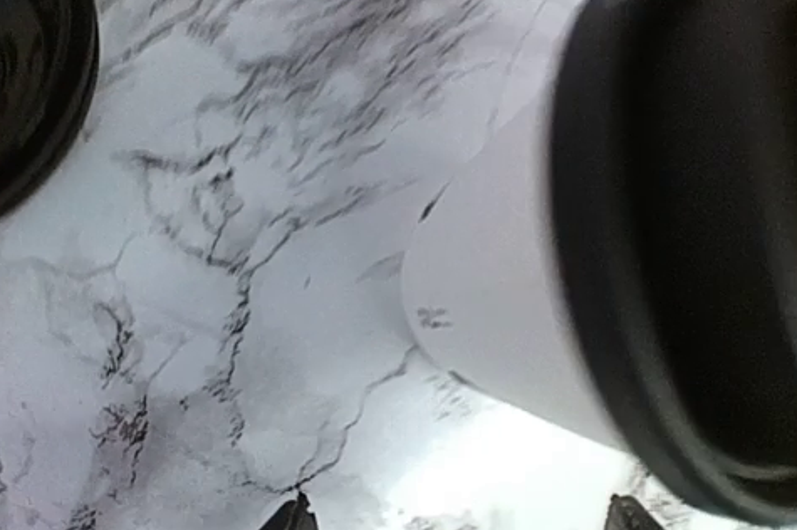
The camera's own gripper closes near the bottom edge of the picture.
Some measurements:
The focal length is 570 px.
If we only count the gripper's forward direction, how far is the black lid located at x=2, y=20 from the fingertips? 6 cm.
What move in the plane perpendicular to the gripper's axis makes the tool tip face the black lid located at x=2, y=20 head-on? Move 12 cm to the left and 9 cm up.
